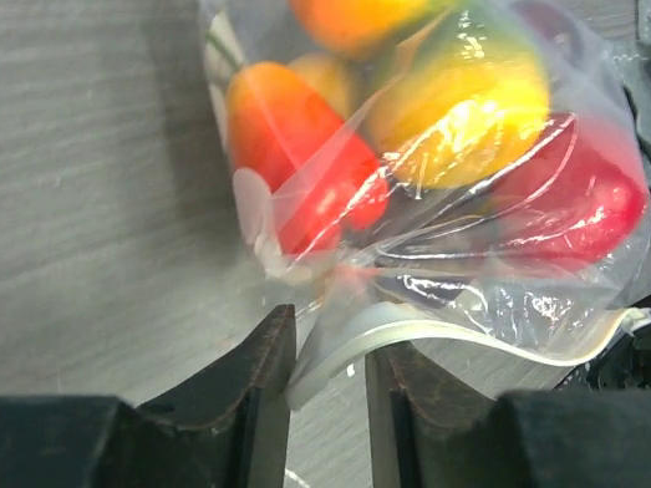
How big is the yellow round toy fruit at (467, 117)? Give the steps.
Physical span ≈ 5.9 cm
Opposite edges: (418, 44), (502, 168)
Span in pixels = √((502 - 418)² + (168 - 44)²) = 150 px
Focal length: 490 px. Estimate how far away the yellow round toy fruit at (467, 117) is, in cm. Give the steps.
Distance = focal length · physical span / span in pixels = 490 · 5.9 / 150 = 19.3 cm
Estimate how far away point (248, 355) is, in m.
0.102
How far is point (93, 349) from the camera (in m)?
0.211
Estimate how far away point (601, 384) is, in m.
0.455
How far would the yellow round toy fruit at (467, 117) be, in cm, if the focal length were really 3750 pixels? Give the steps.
Distance = focal length · physical span / span in pixels = 3750 · 5.9 / 150 = 147.5 cm
